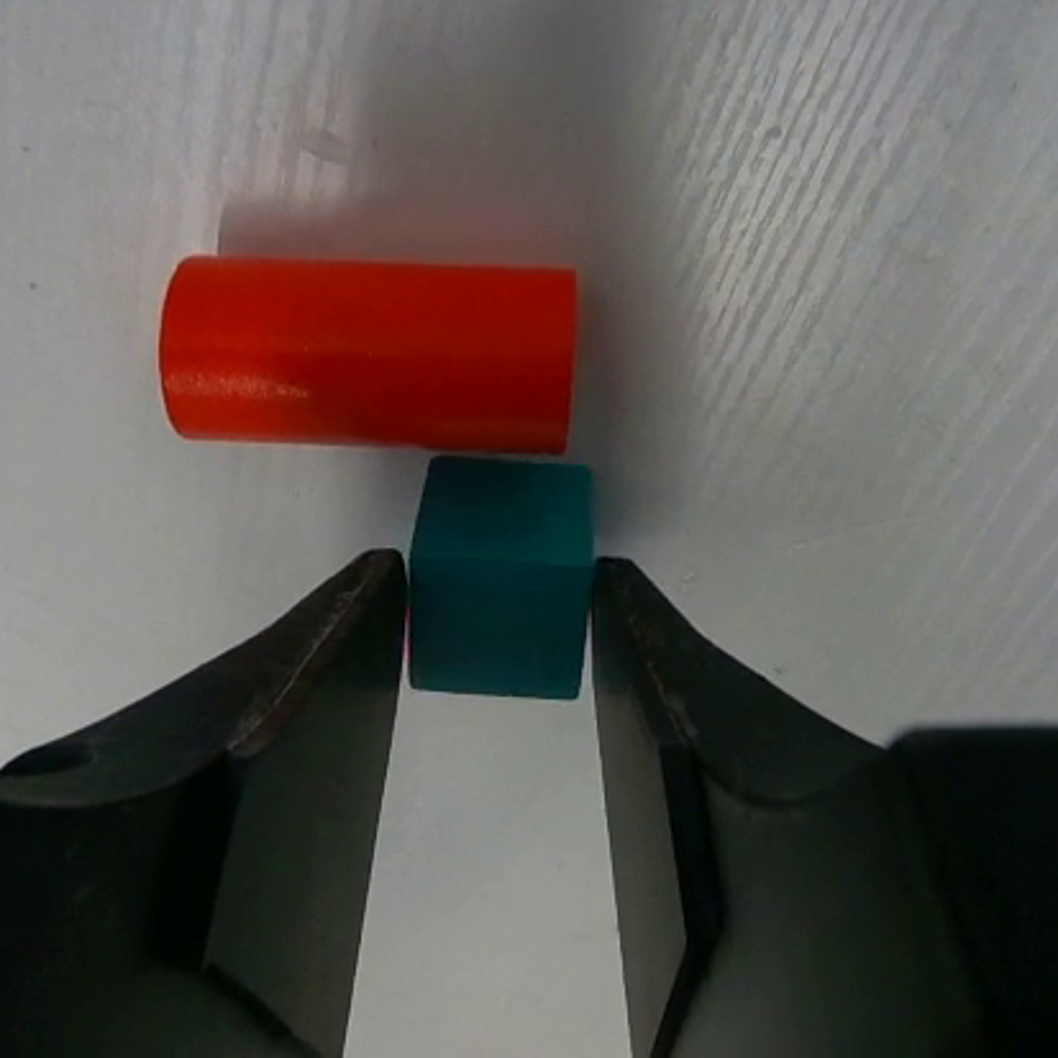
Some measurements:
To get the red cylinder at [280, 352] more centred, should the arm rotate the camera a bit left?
yes

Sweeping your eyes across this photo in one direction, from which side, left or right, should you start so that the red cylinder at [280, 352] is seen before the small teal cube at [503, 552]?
left

